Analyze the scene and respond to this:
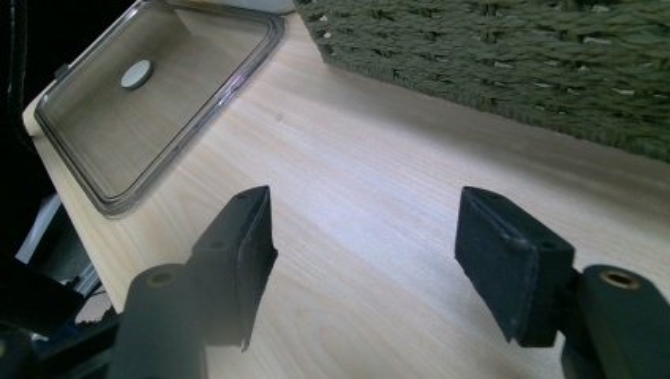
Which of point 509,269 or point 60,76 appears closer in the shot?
point 509,269

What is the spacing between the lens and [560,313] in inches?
2.72

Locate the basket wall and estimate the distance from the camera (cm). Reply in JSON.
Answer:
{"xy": [489, 54], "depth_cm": 13.5}

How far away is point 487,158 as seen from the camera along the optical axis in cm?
15.1

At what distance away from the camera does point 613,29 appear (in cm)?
9.9

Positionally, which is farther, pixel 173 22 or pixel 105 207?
pixel 173 22

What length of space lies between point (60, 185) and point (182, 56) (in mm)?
157

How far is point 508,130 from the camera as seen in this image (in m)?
0.153

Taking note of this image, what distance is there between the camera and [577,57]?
11.2 cm

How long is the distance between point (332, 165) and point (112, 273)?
156mm

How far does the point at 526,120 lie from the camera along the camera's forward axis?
0.149m

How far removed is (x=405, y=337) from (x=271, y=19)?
10.30 inches

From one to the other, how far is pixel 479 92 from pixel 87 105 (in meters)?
0.384

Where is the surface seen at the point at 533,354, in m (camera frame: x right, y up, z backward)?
(0.065, -0.054, -0.110)

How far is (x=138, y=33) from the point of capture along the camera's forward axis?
401mm

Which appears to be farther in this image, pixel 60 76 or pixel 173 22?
pixel 60 76

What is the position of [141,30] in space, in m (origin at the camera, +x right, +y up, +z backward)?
(-0.228, 0.186, -0.402)

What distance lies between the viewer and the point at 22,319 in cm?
42.3
